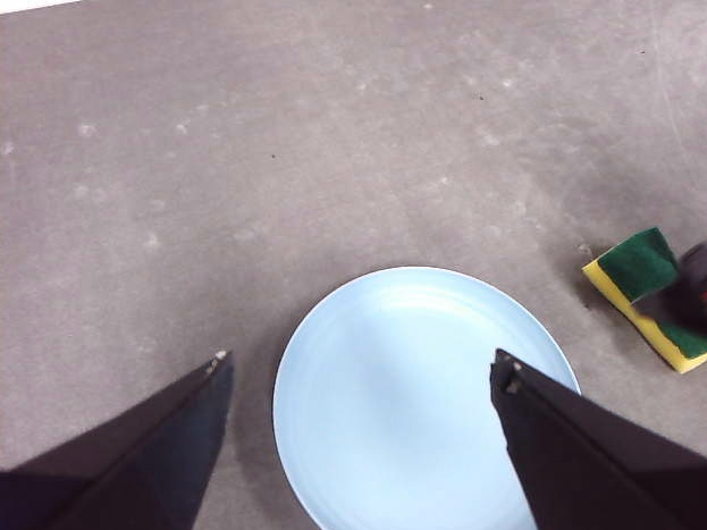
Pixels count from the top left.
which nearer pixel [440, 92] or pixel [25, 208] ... pixel [25, 208]
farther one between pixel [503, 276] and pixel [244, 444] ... pixel [503, 276]
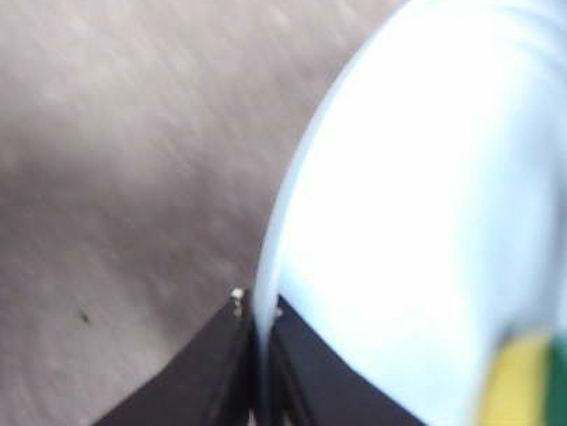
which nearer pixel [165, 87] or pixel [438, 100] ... pixel [438, 100]
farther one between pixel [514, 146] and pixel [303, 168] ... pixel [514, 146]
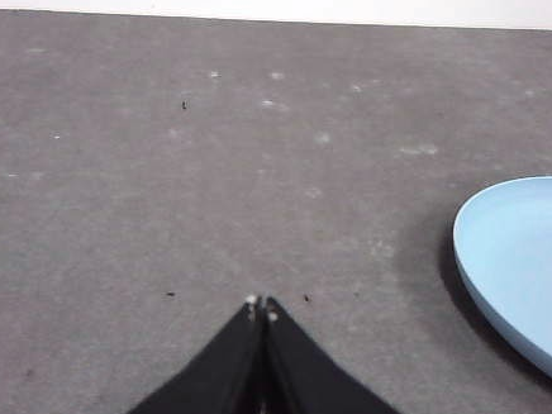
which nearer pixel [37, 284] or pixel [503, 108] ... pixel [37, 284]
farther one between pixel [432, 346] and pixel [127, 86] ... pixel [127, 86]
